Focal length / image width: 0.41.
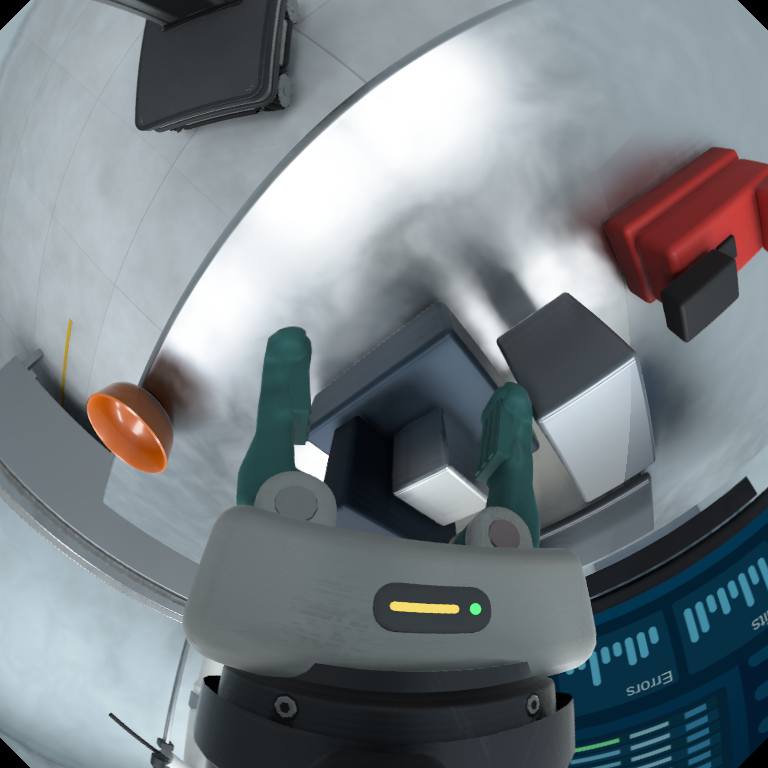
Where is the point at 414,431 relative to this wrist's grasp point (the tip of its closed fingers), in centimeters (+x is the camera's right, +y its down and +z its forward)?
(1.1, 3.3, 7.0)

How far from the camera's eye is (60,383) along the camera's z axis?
1.317m

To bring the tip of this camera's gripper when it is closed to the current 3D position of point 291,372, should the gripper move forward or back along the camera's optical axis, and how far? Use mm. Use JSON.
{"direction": "back", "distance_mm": 27}

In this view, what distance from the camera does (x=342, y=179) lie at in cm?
16.1

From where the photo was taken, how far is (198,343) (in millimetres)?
231

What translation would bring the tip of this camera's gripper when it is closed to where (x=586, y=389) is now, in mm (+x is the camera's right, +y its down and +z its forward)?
(68, 5, -22)

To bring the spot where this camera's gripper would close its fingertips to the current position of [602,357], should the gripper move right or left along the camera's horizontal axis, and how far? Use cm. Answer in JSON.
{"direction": "right", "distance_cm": 7.8}

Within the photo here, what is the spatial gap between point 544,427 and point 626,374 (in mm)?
40

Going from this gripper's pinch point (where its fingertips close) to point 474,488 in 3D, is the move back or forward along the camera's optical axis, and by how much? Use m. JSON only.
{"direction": "forward", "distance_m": 0.043}

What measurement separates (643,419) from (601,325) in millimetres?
48

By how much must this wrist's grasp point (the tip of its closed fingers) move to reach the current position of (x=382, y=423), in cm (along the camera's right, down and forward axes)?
(-0.9, 2.9, 8.2)

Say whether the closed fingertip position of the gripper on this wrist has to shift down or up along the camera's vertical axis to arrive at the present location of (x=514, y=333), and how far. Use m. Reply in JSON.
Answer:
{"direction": "up", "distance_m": 0.023}

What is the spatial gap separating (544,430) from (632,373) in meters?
0.043

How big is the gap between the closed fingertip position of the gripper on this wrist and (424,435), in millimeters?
71

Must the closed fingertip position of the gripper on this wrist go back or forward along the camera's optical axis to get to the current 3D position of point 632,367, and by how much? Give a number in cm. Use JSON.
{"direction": "back", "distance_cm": 3.0}

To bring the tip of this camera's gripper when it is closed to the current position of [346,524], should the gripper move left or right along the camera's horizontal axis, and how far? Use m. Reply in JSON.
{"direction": "left", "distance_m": 0.027}

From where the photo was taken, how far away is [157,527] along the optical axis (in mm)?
484

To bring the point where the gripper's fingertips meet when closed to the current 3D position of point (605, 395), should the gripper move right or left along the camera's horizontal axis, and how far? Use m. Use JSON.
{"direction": "right", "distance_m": 0.078}

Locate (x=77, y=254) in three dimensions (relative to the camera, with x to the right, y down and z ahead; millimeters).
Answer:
(-1398, -591, 856)

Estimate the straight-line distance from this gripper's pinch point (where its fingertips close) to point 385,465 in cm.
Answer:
8.6
